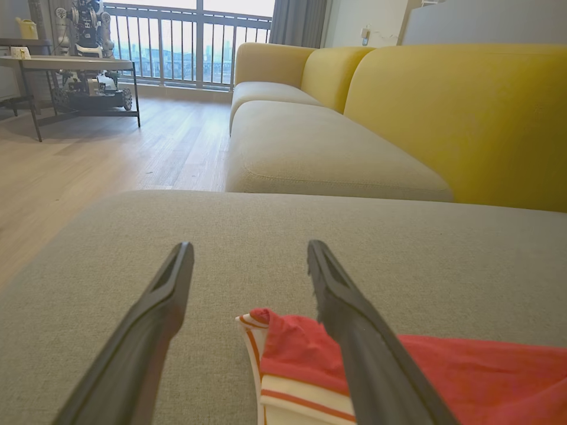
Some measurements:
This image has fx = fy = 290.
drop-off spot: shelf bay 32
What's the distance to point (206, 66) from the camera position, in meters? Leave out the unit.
3.69
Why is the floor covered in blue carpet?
It isn't; it's a light wood-look floor.
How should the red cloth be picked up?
Pinch a fold and lift gently.
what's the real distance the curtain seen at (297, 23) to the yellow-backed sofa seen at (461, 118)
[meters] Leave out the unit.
3.23
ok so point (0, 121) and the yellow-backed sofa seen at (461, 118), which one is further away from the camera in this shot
point (0, 121)
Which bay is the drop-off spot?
Bay 32
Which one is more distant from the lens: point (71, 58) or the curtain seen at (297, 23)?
curtain seen at (297, 23)
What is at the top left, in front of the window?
It's a table with thin dark legs.
